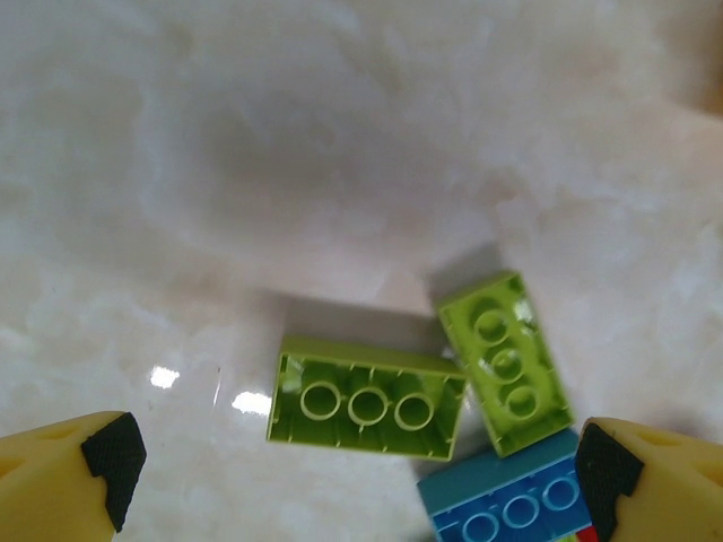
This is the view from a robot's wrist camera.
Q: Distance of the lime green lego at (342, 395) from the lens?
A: 15.3 cm
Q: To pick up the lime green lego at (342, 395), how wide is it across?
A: 3.5 cm
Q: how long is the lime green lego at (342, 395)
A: 6.4 cm
